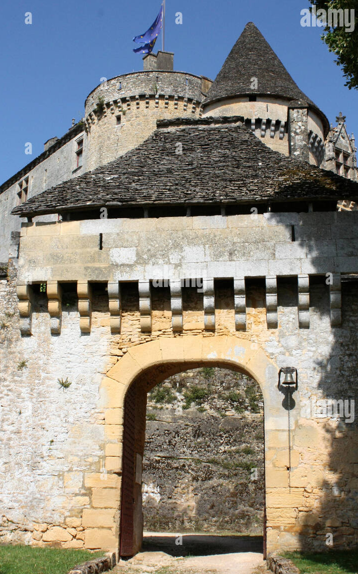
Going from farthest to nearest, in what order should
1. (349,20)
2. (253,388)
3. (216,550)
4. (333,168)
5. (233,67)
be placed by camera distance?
(333,168) > (233,67) > (253,388) > (216,550) > (349,20)

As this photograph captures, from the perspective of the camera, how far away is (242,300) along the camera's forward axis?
11677 mm

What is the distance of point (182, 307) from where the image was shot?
1197cm

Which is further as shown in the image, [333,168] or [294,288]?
[333,168]

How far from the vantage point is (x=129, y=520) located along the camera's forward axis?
41.0ft

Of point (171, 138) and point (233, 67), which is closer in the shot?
point (171, 138)

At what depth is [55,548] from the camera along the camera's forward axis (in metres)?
10.9

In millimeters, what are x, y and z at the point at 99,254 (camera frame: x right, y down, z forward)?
(-1419, -582, 12080)

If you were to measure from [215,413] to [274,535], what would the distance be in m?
9.52

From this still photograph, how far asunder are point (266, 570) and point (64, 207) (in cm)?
711

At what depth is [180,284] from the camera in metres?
11.7

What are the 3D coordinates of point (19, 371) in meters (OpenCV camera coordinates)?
(-2.85, 1.51, 12.11)

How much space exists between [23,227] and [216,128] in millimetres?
5177

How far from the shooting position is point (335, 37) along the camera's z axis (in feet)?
31.5

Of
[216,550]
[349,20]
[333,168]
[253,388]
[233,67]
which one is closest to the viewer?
[349,20]

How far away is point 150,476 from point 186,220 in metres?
9.51

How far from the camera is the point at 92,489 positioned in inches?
443

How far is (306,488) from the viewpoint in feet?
35.9

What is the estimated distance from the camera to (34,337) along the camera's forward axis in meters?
12.2

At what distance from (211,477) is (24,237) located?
9.53m

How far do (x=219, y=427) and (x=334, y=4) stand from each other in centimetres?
1318

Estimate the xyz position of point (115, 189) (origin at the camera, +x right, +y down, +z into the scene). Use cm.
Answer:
(-120, -183, 1277)

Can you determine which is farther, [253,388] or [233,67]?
[233,67]
